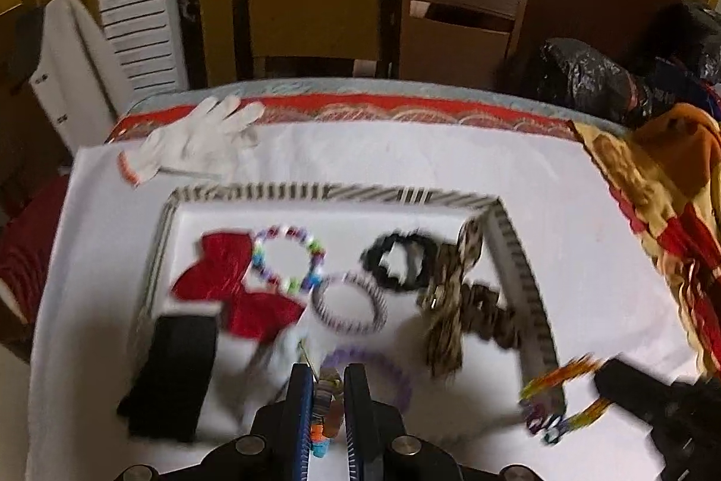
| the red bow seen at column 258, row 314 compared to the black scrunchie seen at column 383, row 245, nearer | red bow |
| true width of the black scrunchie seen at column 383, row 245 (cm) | 6.5 |
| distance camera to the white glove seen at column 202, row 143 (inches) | 15.5 |
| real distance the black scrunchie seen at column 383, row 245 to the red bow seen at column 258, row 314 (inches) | 5.3 |
